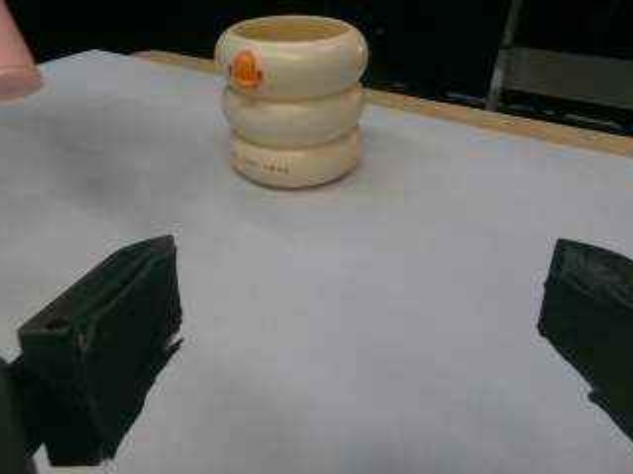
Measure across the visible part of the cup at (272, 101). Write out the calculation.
Real size ~ 9.7 cm
Opposite edges: (222, 101), (364, 101)
Apparent size = 364 - 222 = 142 px
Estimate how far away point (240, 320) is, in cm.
21.2
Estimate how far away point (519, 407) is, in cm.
17.4
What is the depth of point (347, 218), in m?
0.28
